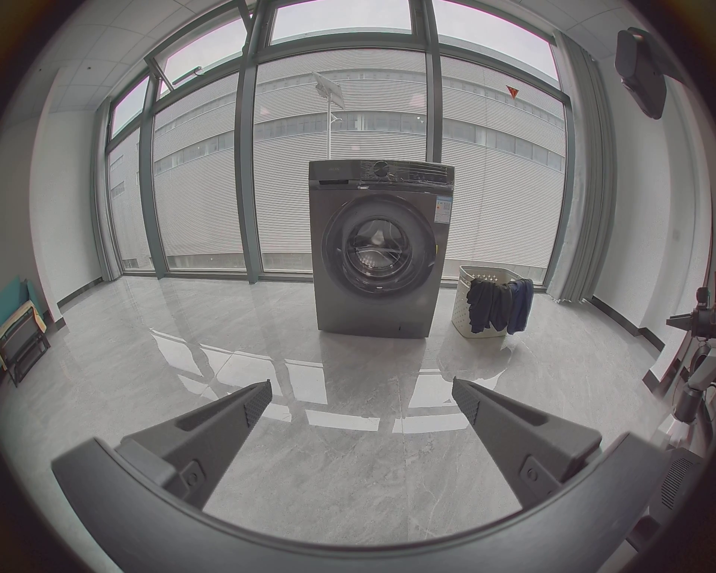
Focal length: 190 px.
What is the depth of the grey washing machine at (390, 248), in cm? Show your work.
Physical span: about 57.2 cm
Edges: (312, 246), (445, 250)
Span in pixels = sqrt((445 - 312)^2 + (250 - 246)^2) = 133 px
Distance from the camera = focal length * physical span / span in pixels = 190 * 57.2 / 133 = 81.7 cm
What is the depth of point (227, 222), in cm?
154.7
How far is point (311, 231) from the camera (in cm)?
79.9
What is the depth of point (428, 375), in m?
0.761
